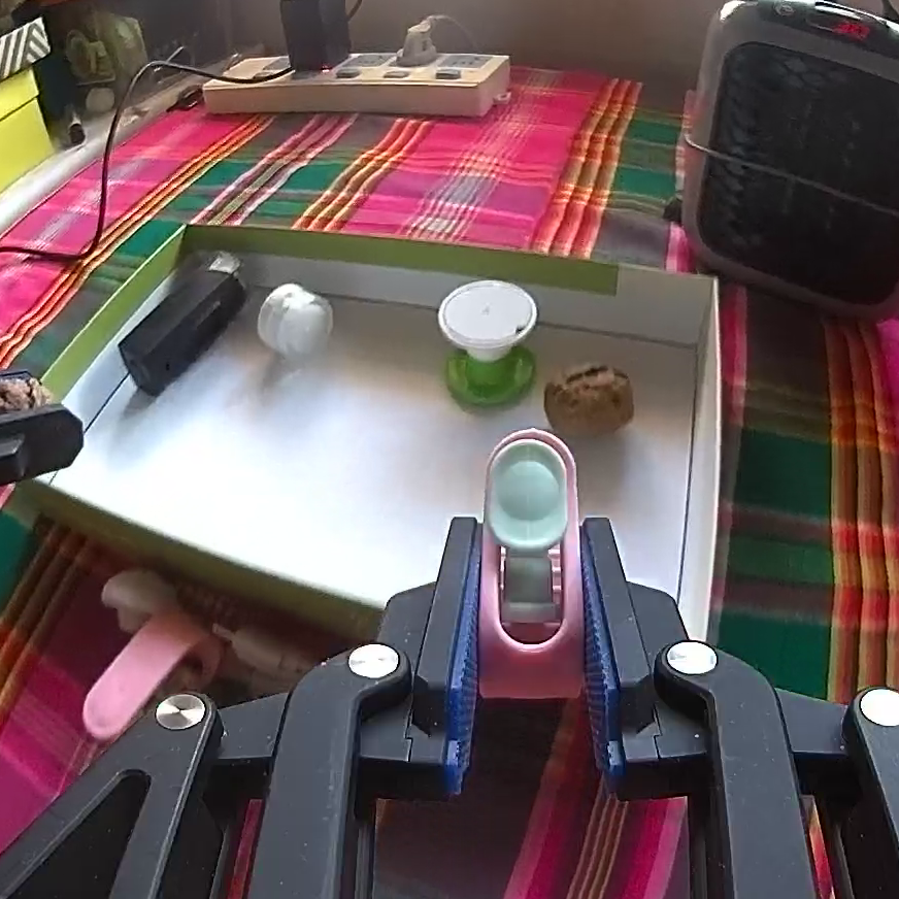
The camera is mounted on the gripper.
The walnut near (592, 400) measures 2.9 cm across.
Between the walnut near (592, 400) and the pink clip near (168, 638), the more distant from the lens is the walnut.
